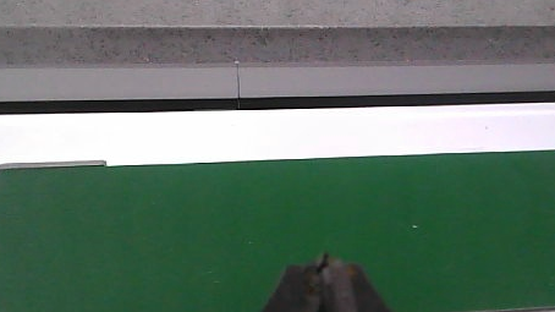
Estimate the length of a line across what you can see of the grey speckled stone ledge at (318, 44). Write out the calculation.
Physical size ≈ 3.3 cm
Endpoints: (318, 29), (319, 62)
Size in the image = √((319 − 318)² + (62 − 29)²) = 33 px
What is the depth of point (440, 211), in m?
0.420
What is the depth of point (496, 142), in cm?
59.7
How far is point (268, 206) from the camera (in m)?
0.416
